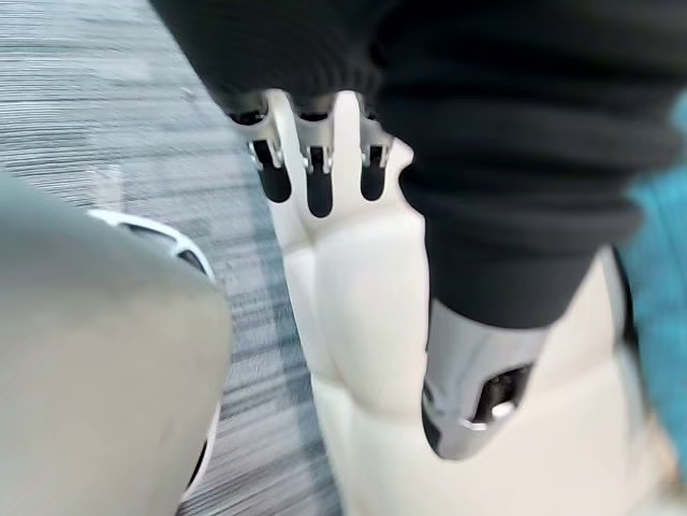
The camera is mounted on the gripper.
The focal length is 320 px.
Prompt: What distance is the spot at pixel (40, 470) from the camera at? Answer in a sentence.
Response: It's 9.0 centimeters away.

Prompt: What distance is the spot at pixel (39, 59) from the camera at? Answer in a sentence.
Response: It's 51.4 centimeters away.

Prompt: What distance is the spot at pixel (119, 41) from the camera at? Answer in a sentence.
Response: It's 56.2 centimeters away.

